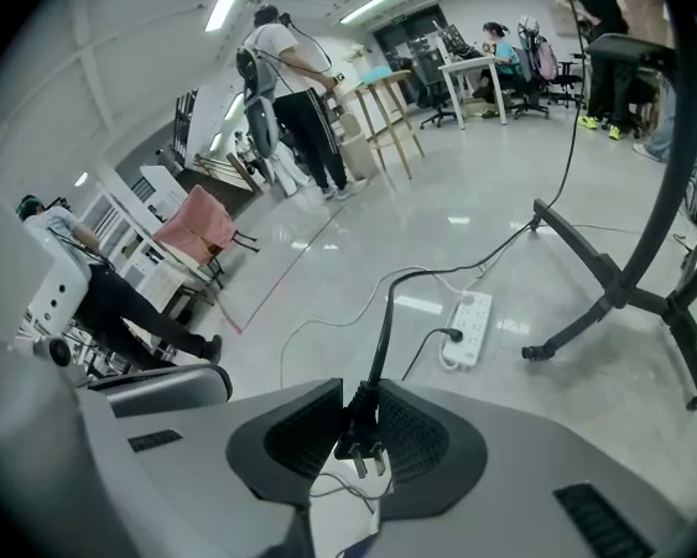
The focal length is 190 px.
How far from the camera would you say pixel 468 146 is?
1.266 metres

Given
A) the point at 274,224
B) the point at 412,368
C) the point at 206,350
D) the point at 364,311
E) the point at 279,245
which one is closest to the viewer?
the point at 412,368

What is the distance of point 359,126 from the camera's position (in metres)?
1.485

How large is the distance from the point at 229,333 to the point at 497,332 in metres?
1.441

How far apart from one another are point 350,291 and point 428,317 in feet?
1.185

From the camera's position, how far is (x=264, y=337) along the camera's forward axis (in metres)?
0.921

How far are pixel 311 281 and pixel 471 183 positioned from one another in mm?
1081

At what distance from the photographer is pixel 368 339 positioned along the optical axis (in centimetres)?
61.8

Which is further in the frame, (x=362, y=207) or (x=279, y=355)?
(x=362, y=207)

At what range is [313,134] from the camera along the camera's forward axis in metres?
1.195

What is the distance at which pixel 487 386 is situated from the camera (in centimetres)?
35.4

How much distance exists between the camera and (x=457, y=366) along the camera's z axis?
416mm

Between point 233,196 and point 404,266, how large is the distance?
563.0 cm

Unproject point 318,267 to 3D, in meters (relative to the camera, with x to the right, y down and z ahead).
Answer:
(-0.171, -0.064, 1.073)

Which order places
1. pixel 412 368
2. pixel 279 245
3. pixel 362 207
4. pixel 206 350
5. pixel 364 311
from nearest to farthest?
pixel 412 368, pixel 364 311, pixel 206 350, pixel 362 207, pixel 279 245

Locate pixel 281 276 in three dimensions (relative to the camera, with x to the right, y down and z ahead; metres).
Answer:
(-0.453, -0.018, 1.246)

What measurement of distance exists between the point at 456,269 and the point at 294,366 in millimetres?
726

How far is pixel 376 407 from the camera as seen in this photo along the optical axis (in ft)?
0.312

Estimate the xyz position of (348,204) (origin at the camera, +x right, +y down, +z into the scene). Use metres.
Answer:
(-0.005, -0.612, 1.495)

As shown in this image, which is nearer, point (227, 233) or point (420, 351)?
point (420, 351)

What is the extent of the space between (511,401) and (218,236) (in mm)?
2230

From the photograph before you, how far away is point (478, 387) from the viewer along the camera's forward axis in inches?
14.30

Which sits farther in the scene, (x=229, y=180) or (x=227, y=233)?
(x=229, y=180)
